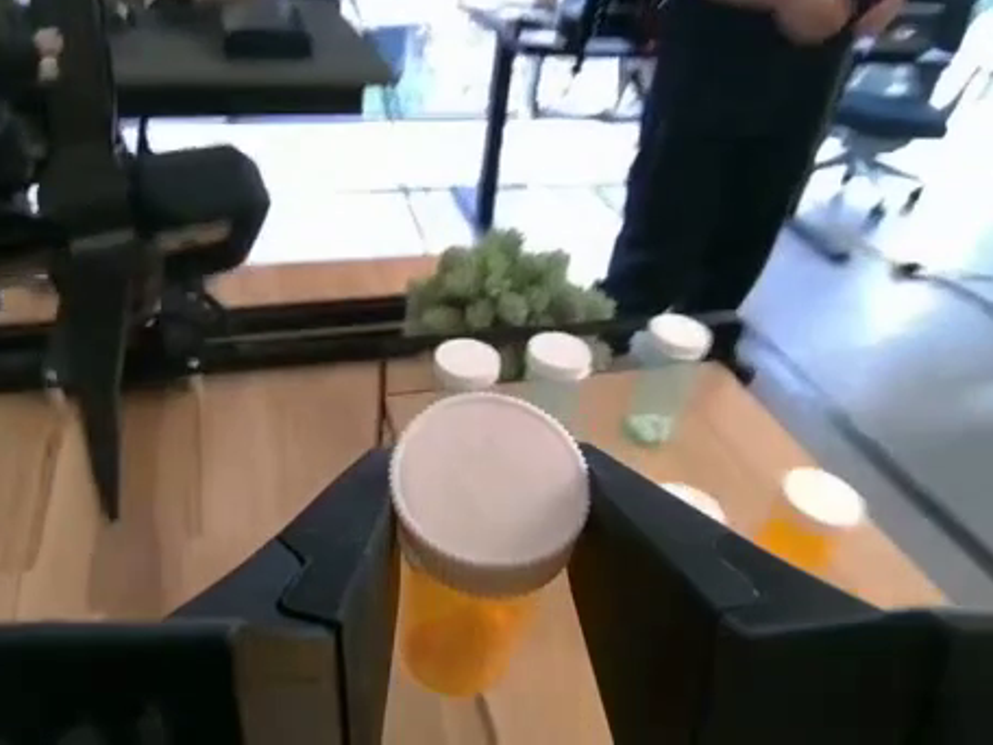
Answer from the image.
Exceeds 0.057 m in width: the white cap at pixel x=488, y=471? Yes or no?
No.
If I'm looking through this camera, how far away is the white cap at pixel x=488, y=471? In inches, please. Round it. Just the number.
4
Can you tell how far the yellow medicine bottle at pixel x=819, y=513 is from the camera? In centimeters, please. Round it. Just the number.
23
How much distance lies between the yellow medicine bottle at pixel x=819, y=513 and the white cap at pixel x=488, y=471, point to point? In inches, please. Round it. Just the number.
8
